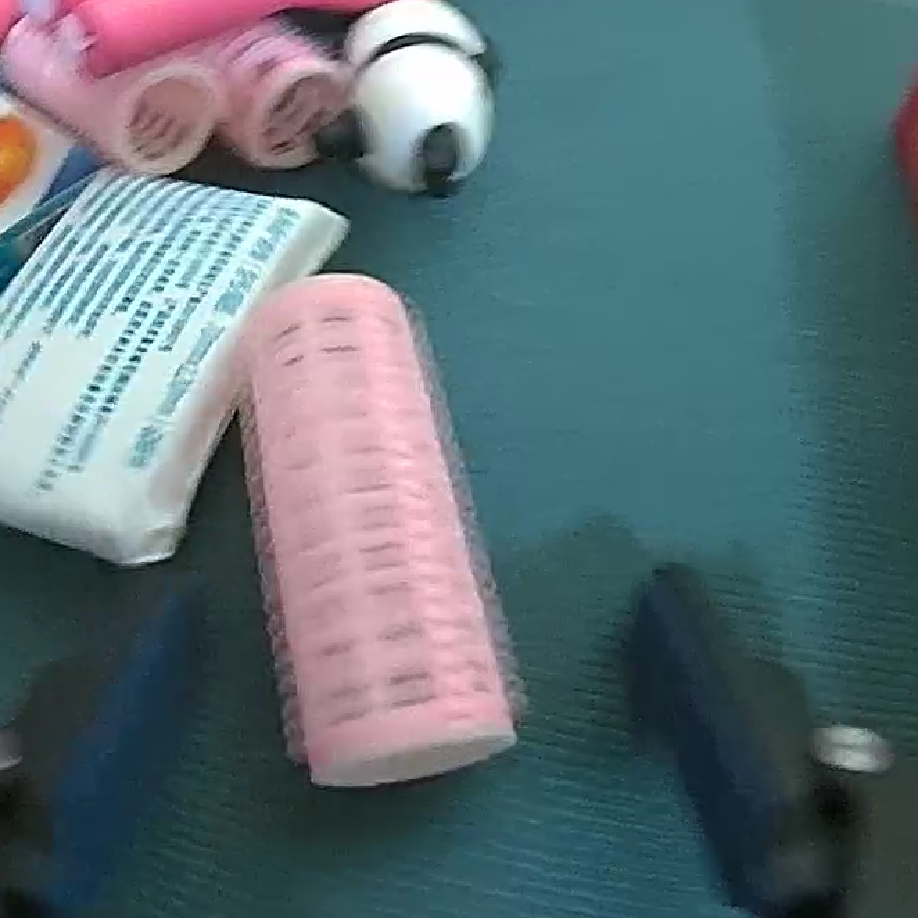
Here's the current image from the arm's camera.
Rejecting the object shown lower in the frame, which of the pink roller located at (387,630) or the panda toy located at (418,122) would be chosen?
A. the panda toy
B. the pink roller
A.

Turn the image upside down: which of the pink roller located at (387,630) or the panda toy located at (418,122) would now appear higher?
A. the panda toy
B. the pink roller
B.

